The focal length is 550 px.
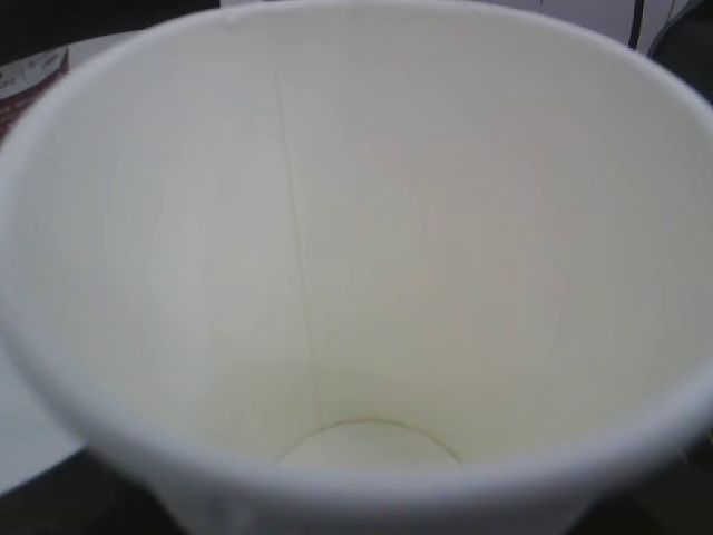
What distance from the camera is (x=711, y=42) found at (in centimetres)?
34.4

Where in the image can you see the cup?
(357, 268)
